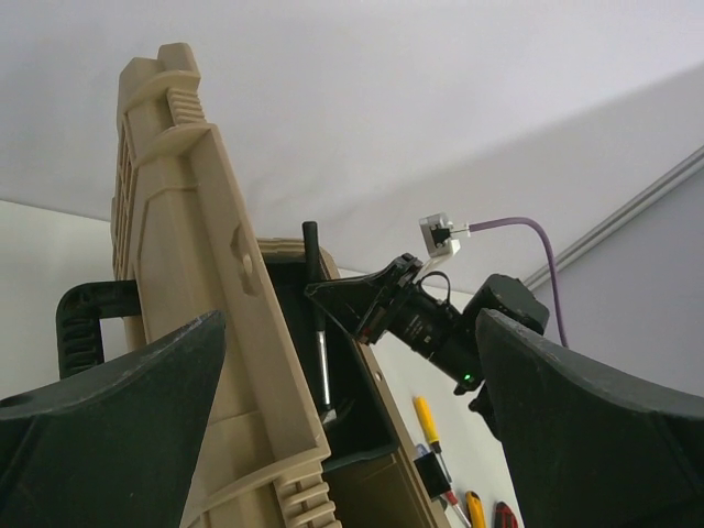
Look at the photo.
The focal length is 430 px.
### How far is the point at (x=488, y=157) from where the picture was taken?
74.6 centimeters or so.

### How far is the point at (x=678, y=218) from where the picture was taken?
88.6 centimeters or so.

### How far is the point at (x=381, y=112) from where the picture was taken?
62.4 centimeters or so.

